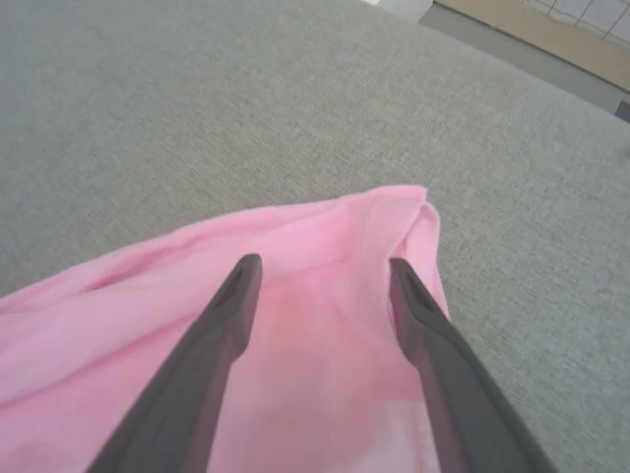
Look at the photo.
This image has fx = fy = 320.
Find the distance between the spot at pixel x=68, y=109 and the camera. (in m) The estimated depth of the spot at pixel x=68, y=109 from the camera is 0.187 m.
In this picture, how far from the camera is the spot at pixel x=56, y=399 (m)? From the lens, the spot at pixel x=56, y=399 is about 0.130 m away.
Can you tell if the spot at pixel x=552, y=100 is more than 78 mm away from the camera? yes
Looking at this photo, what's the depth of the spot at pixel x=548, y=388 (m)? The spot at pixel x=548, y=388 has a depth from the camera of 0.125 m.
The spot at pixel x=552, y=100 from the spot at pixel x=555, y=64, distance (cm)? The spot at pixel x=555, y=64 lies at a distance from the spot at pixel x=552, y=100 of about 58.0 cm.
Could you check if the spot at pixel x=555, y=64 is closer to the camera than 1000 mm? yes
